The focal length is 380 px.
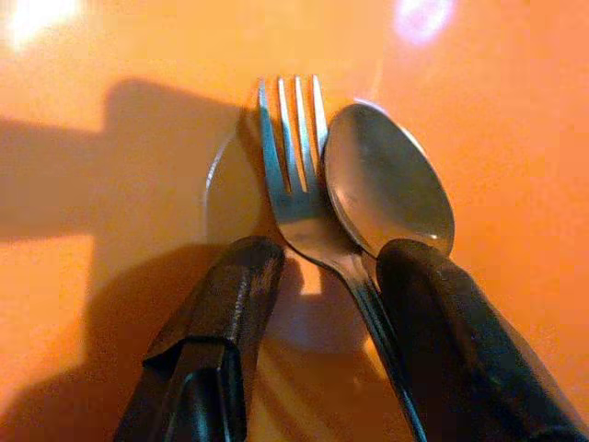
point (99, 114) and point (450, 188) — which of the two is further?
point (450, 188)

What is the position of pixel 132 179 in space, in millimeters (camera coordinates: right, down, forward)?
(-43, -10, 97)

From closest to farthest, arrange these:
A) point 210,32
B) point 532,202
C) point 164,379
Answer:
point 164,379
point 210,32
point 532,202

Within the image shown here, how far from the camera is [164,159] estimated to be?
0.102m

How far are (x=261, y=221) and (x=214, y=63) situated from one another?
0.160ft

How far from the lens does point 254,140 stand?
4.50 inches

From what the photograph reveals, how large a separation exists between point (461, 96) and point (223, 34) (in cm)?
8.9

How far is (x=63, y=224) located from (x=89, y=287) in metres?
0.016

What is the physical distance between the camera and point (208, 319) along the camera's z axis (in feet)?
0.215

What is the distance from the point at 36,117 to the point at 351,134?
87mm

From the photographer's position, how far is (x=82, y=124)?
93 mm

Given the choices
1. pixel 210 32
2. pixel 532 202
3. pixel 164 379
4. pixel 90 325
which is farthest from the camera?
pixel 532 202

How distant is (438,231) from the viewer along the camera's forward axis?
0.421 feet

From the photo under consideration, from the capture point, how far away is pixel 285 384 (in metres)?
0.098

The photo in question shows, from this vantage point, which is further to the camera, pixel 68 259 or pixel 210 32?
pixel 210 32

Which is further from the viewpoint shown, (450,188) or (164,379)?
(450,188)

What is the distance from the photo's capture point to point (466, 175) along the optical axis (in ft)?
0.460

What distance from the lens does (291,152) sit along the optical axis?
116mm

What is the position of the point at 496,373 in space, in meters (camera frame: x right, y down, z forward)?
(0.030, 0.024, 0.057)

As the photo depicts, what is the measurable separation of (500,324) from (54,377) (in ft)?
0.285

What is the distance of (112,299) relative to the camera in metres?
0.087

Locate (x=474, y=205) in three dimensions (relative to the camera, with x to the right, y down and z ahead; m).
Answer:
(0.065, -0.005, 0.138)

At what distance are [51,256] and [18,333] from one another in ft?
0.055
